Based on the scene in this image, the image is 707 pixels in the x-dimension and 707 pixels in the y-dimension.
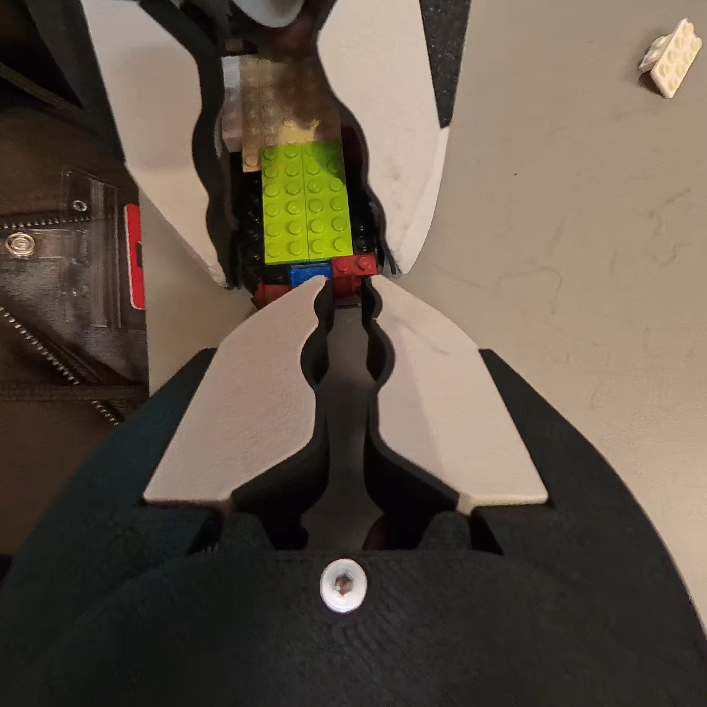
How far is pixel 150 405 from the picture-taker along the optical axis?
82 mm

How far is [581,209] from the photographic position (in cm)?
16.3

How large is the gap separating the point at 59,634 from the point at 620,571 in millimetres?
73

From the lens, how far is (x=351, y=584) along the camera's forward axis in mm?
56

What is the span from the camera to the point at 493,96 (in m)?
0.17

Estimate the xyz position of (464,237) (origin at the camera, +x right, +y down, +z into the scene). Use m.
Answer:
(0.047, -0.050, 0.165)

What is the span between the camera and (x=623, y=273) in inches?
6.24

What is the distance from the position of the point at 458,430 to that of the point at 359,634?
3.8cm

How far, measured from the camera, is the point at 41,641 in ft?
0.17

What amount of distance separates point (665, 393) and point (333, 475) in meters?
0.13

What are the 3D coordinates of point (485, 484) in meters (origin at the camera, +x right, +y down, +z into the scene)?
(0.022, 0.021, 0.069)

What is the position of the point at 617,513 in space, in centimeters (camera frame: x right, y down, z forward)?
(4.1, 2.4, 6.5)

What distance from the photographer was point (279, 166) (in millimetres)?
146

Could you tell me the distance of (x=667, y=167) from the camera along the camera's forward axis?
0.16 meters

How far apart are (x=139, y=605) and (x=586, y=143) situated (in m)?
0.21

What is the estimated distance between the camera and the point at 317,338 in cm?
10.1

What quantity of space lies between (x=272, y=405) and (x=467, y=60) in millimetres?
190

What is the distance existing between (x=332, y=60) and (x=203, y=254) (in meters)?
0.07
